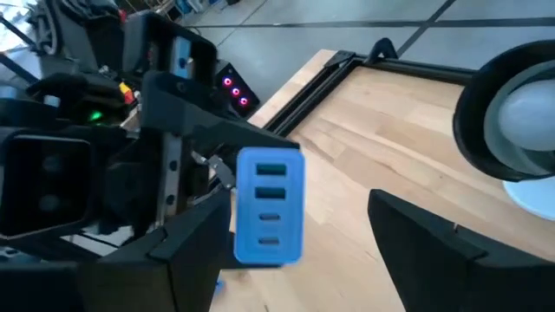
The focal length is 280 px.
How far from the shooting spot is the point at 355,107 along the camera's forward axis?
58.2 cm

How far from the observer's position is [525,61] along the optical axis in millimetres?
232

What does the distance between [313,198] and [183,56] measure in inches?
14.98

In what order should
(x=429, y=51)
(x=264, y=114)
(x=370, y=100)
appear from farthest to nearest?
(x=429, y=51)
(x=264, y=114)
(x=370, y=100)

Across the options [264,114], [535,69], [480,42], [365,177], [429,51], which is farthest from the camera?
[429,51]

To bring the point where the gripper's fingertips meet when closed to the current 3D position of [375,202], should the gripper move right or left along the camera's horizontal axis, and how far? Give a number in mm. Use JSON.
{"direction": "right", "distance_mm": 25}

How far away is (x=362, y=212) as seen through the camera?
1.392 ft

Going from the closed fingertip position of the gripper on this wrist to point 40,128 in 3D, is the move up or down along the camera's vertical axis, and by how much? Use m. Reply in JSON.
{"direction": "up", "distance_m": 0.031}

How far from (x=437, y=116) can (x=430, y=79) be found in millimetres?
98

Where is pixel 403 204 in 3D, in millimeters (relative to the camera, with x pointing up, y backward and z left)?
(-16, -91, -41)

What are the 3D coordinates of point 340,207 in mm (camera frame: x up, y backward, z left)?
(-84, -450, -103)

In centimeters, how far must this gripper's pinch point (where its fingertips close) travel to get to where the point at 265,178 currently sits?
1.8

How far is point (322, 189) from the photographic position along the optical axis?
49.7 centimetres

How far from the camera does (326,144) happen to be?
1.838 ft

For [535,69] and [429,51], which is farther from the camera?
[429,51]

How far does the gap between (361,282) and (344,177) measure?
17.7 centimetres

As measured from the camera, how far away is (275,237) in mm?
113

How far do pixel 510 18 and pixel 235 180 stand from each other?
1.920 metres

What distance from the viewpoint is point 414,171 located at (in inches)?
16.43

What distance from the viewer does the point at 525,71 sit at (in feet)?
0.786

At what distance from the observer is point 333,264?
1.306 ft

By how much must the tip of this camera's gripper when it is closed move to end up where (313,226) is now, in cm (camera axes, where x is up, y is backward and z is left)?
(-9.7, -34.8, -5.0)

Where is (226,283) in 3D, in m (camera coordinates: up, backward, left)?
(-0.222, -0.483, 0.085)

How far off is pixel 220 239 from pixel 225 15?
599.9 cm

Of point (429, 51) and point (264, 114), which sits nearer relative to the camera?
point (264, 114)

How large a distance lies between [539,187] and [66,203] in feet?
1.419

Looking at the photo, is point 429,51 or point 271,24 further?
point 271,24
